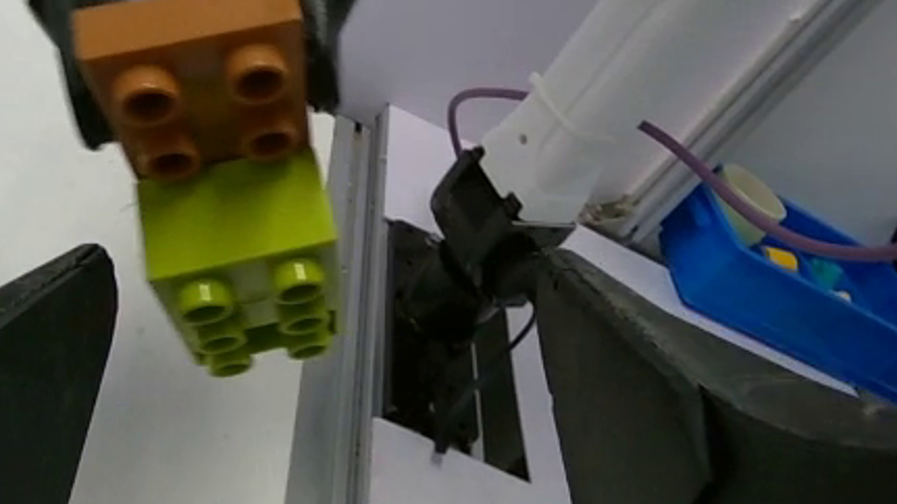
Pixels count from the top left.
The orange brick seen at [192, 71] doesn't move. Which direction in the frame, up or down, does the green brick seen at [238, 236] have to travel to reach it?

up

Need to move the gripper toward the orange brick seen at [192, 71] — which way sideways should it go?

left

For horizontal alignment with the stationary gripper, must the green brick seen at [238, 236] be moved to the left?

nope

